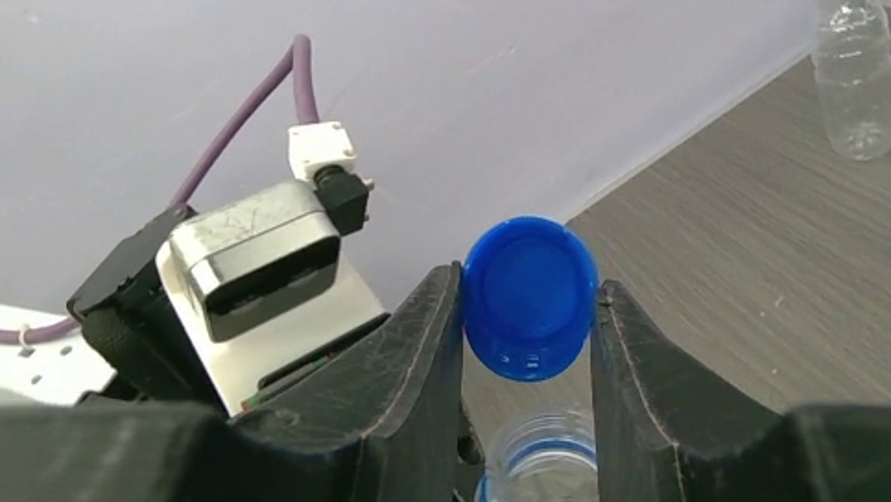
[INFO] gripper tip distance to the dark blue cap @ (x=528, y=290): 0.9 centimetres
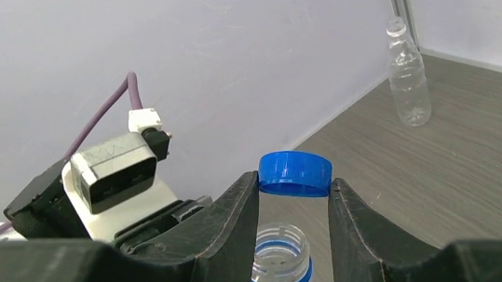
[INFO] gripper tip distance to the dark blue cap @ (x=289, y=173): 1.6 centimetres
